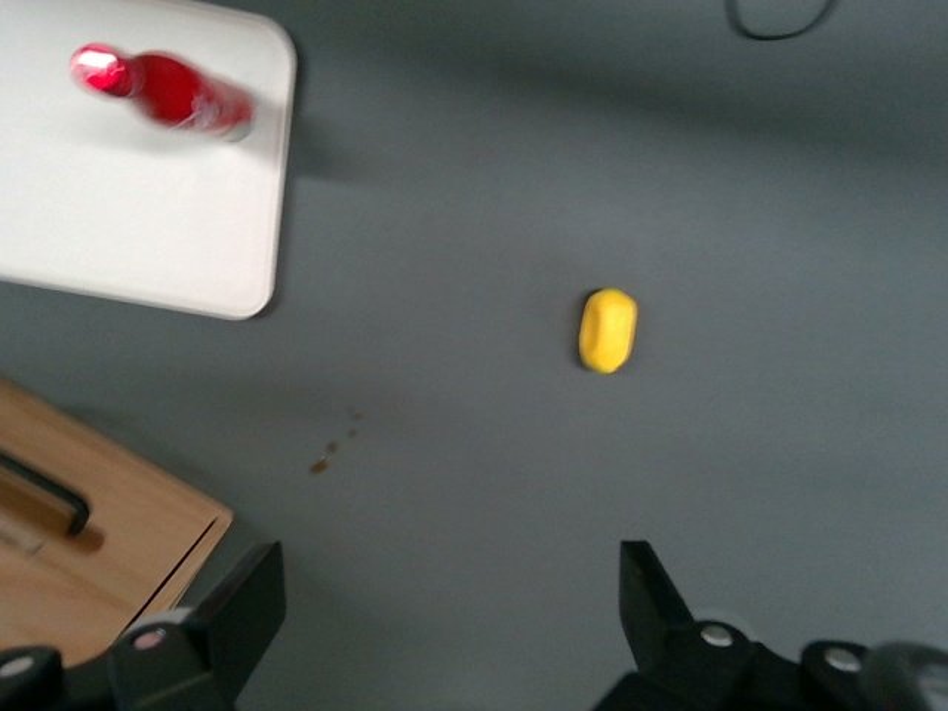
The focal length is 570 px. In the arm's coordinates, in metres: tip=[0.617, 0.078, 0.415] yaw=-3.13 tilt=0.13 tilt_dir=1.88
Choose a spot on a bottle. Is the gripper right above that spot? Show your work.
Bottle: pixel (179, 97)
Spot straight below the gripper: (455, 302)
Offset right in the picture ≈ -0.185 m
Offset up in the picture ≈ 0.172 m
Picture right, in the arm's axes = (cos(yaw), sin(yaw)) = (cos(-3.13), sin(-3.13)) = (-1.000, -0.012)
Picture up, in the arm's axes = (-sin(yaw), cos(yaw)) = (0.012, -1.000)
Move = offset right × picture right + offset up × picture up = -0.185 × (-1.000, -0.012) + 0.172 × (0.012, -1.000) = (0.187, -0.170) m
New position = tip + move = (0.617, 0.078) + (0.187, -0.170) = (0.804, -0.092) m
Distance to move = √(0.187² + (-0.170)²) = 0.253 m
Lined up (within 0.02 m)? 0.253 ≥ 0.02, so no
